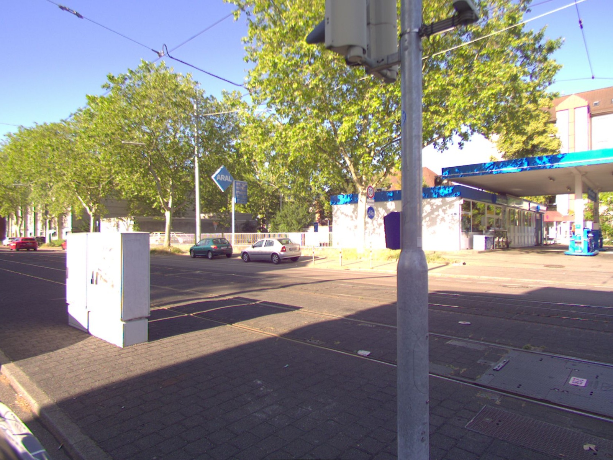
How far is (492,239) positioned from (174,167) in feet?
84.6

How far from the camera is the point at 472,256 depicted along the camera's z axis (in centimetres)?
2054

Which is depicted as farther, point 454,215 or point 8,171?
point 8,171

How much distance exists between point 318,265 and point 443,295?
11836 millimetres

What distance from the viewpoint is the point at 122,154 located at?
30790mm

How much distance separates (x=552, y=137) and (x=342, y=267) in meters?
55.6

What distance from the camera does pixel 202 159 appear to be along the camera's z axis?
35.4 m

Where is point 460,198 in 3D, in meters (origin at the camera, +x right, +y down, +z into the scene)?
(9.24, -1.82, 22.81)

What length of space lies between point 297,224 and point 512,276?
2001 cm

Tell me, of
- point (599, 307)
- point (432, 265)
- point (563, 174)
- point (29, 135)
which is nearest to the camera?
point (599, 307)

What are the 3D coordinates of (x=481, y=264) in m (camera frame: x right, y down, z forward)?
(8.01, 1.55, 17.39)

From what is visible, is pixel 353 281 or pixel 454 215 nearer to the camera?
pixel 353 281

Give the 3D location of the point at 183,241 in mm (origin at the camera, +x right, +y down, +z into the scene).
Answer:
(-11522, 1075, 35859)

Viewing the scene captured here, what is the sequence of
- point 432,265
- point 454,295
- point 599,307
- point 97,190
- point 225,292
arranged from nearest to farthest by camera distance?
point 599,307
point 454,295
point 225,292
point 432,265
point 97,190

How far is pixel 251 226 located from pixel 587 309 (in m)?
50.6

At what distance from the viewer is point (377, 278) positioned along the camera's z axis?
13122 millimetres

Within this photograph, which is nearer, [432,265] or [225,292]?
[225,292]

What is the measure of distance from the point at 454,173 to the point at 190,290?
18202mm

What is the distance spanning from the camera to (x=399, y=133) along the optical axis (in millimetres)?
1890

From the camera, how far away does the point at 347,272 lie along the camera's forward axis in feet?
53.3

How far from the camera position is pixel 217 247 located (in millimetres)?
25794

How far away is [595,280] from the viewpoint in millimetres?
12169

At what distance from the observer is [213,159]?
38874mm
